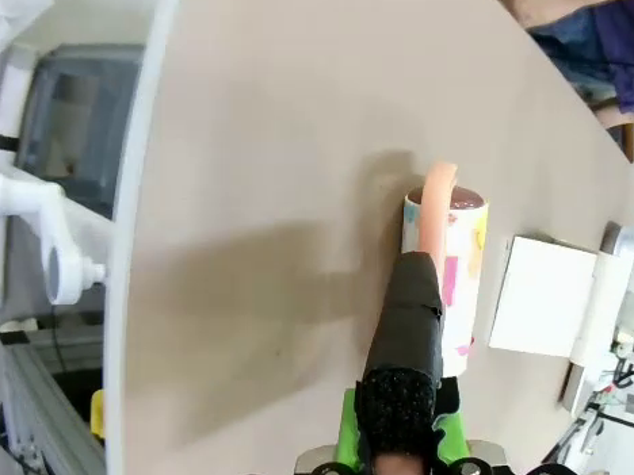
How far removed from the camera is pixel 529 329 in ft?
1.330

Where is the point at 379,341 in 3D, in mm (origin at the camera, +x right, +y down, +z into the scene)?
(17, 28, 131)

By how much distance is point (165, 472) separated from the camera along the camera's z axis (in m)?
0.184

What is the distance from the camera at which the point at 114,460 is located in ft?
0.558

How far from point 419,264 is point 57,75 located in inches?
33.55

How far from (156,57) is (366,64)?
10.5 cm

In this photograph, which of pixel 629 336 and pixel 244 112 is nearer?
pixel 244 112

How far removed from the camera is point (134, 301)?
0.534 feet

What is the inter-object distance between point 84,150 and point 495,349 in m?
0.747

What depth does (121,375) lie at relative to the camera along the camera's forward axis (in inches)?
6.45

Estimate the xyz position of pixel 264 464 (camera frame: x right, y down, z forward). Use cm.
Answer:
(-2.8, 11.3, 22.8)

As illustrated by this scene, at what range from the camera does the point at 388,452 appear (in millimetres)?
113

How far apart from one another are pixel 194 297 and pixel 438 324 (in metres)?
0.091

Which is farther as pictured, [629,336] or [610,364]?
[629,336]

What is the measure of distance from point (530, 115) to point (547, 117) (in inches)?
1.88

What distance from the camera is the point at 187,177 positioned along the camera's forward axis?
16.8 centimetres

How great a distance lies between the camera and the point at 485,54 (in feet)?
0.976

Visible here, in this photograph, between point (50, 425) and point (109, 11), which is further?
point (109, 11)

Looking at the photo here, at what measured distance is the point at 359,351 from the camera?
0.266 metres

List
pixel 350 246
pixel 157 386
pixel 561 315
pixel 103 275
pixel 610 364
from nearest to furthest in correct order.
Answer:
1. pixel 157 386
2. pixel 350 246
3. pixel 103 275
4. pixel 561 315
5. pixel 610 364

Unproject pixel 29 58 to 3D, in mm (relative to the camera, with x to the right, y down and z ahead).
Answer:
(-551, -340, 783)

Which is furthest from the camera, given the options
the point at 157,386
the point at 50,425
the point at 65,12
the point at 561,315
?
the point at 65,12

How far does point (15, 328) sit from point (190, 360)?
2.839ft
